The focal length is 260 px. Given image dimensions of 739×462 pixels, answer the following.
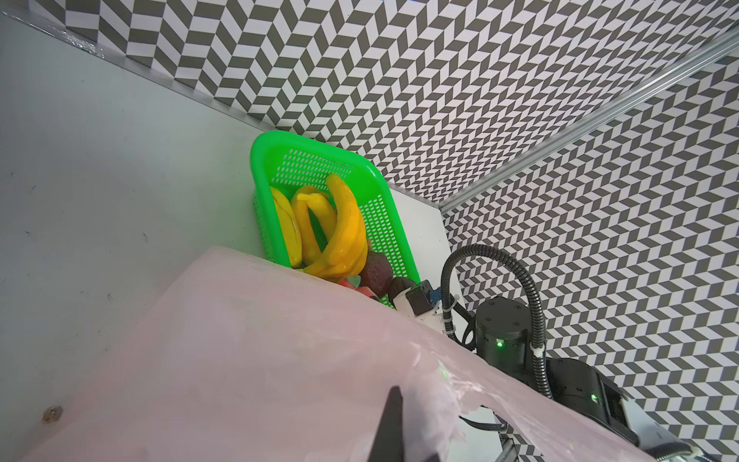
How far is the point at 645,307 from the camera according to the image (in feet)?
1.961

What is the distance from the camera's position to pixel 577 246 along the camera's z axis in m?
0.691

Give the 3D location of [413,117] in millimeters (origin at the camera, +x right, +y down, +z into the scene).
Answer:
(40, -271, 554)

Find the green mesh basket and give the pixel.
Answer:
(314,166)

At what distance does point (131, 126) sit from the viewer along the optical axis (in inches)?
12.89

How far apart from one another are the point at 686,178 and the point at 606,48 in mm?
330

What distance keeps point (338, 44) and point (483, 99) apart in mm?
313

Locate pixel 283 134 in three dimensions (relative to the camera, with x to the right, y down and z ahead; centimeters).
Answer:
(-16.4, -16.0, 37.5)

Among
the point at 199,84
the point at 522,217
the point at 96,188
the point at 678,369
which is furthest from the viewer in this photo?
the point at 522,217

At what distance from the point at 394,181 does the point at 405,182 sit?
0.038 m

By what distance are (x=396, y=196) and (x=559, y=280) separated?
19.58 inches

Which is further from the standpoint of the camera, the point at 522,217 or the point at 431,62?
the point at 522,217

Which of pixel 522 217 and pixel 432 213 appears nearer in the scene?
pixel 522 217

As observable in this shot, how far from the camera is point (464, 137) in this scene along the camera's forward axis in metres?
0.643

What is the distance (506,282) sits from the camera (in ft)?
2.622

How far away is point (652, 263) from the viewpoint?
0.597 m

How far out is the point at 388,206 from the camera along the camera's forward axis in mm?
513

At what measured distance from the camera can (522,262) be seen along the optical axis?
2.542 ft
